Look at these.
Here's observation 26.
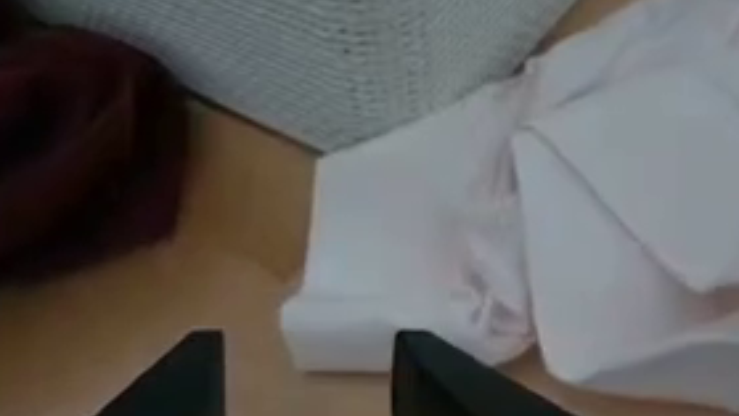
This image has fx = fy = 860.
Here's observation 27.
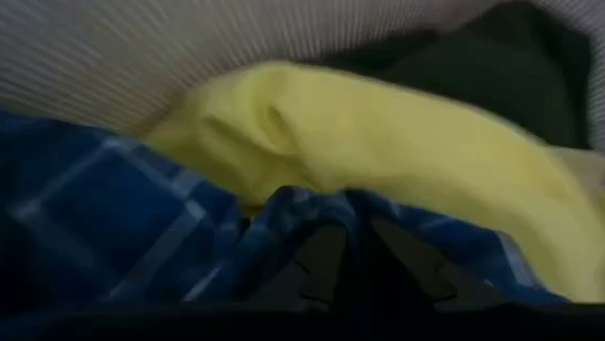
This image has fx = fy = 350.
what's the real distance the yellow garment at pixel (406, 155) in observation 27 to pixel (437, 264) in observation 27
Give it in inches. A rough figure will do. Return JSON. {"answer_in": 3}
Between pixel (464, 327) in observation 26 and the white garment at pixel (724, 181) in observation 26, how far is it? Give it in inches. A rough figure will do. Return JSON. {"answer_in": 3}
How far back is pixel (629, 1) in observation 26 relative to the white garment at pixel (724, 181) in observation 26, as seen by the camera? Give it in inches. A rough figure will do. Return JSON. {"answer_in": 3}
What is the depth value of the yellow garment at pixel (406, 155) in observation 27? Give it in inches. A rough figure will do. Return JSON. {"answer_in": 5}
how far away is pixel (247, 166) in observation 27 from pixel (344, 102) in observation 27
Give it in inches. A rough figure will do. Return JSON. {"answer_in": 2}
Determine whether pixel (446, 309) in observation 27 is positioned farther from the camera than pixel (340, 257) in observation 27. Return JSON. {"answer": false}
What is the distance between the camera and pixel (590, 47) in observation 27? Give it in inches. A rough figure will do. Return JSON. {"answer_in": 8}
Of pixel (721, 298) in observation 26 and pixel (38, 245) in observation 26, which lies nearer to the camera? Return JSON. {"answer": "pixel (721, 298) in observation 26"}
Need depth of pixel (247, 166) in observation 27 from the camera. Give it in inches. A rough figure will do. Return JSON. {"answer_in": 6}
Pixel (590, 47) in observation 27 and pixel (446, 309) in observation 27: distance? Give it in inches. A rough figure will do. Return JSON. {"answer_in": 9}
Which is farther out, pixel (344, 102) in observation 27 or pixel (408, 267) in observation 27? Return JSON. {"answer": "pixel (344, 102) in observation 27"}
